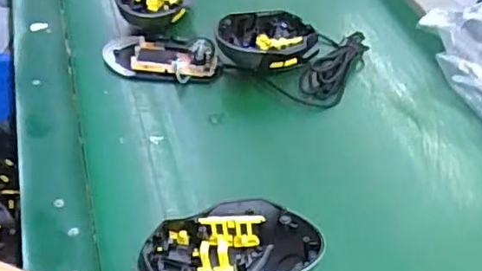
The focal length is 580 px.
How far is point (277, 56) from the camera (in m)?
0.544
